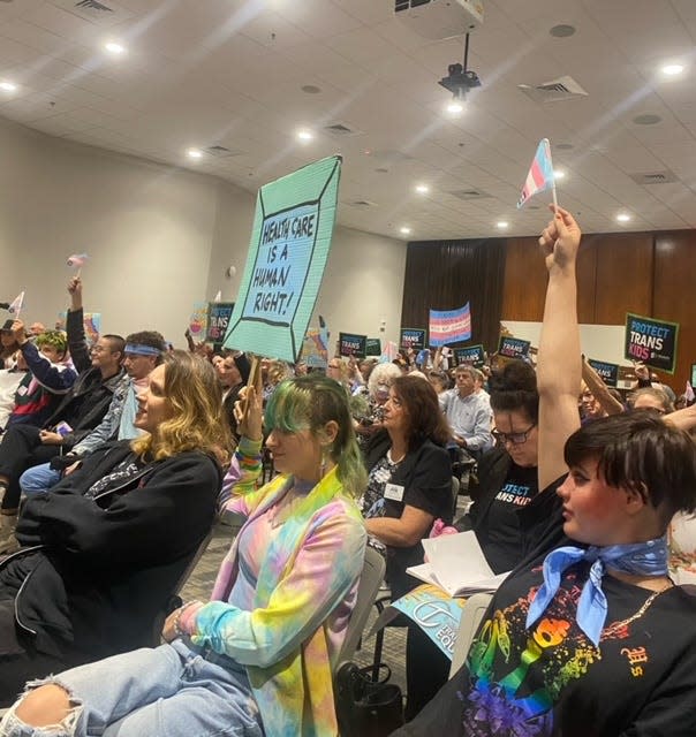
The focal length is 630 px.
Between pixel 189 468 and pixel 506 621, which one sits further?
pixel 189 468

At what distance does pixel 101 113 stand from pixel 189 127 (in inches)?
45.4

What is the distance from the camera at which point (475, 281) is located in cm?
1546

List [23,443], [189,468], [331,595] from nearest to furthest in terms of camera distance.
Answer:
[331,595], [189,468], [23,443]

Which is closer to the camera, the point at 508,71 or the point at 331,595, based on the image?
the point at 331,595

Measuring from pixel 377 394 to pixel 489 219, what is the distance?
9089mm

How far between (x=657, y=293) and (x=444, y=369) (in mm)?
6199

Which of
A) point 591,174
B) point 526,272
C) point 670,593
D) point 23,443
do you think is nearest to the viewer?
point 670,593

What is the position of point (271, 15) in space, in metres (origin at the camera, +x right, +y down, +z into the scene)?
(-0.69, -3.18, 5.68)

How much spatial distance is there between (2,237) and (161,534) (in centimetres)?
893

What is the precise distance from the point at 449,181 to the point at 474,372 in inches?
207

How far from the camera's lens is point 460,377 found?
620 cm

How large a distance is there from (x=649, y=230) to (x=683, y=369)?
9.58 feet

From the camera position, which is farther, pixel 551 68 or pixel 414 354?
pixel 414 354

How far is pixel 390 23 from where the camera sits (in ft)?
18.5

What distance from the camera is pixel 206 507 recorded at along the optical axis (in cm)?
189

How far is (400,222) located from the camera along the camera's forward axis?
14.1m

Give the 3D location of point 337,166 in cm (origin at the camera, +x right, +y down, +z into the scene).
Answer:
(-3, -51, 160)

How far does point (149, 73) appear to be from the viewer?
23.4 feet

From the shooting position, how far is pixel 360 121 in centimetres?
817

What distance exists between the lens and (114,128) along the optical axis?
9078 mm

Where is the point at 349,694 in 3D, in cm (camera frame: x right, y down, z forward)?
(0, 79, 153)

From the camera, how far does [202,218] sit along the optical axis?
11.4 m
